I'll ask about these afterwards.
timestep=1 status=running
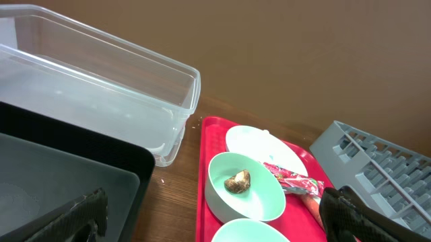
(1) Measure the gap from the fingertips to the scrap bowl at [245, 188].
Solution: My estimate: 25 cm.
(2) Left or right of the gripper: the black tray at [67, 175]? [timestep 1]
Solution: Hmm, left.
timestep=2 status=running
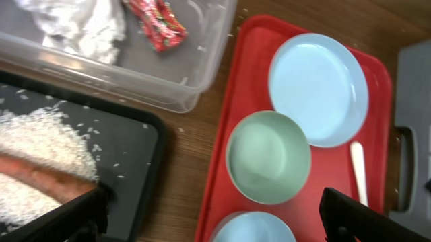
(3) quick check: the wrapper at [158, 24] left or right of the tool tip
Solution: From what I can see, left.
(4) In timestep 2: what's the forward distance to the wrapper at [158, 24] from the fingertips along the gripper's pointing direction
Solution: 26 cm ahead.
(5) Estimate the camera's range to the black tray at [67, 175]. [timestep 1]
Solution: 26 cm.
